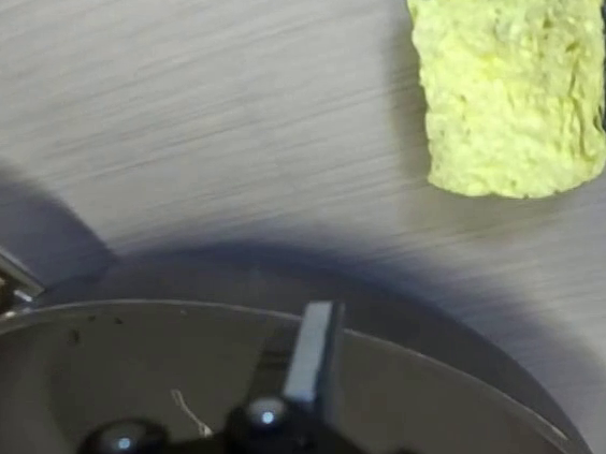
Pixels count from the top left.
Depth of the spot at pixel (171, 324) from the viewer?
about 0.345 m
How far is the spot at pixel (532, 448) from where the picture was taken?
about 0.339 m
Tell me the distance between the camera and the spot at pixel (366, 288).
about 0.294 m
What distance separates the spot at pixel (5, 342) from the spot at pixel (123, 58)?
about 0.145 m
